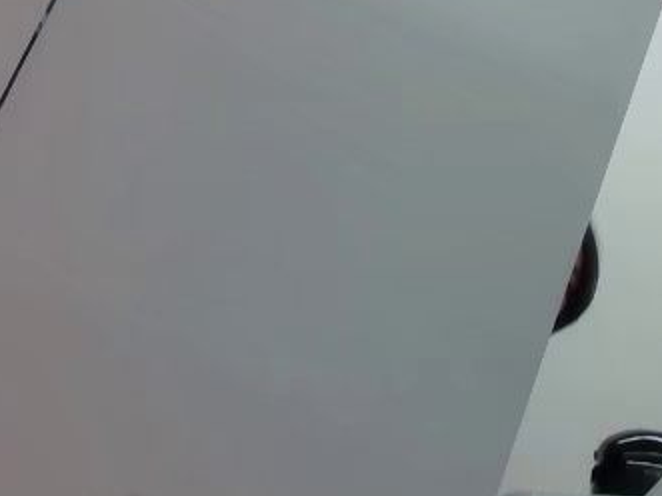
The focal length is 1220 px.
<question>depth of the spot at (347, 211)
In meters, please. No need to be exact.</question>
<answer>It's roughly 0.82 m from the lens.</answer>
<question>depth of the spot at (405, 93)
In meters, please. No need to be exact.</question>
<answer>It's roughly 0.85 m from the lens.</answer>
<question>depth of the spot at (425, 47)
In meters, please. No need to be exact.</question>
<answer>It's roughly 0.86 m from the lens.</answer>
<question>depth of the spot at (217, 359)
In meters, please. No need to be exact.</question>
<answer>It's roughly 0.80 m from the lens.</answer>
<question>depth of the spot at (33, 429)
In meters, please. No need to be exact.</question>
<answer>It's roughly 0.78 m from the lens.</answer>
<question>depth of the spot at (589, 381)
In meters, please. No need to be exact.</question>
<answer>It's roughly 2.92 m from the lens.</answer>
